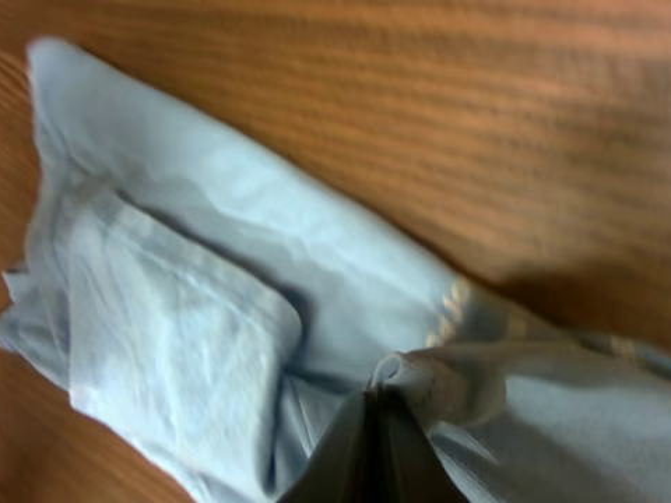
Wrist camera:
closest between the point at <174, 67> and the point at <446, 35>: point at <446, 35>
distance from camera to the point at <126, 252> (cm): 21.2
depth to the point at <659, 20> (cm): 12.1
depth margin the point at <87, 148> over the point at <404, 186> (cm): 7.3
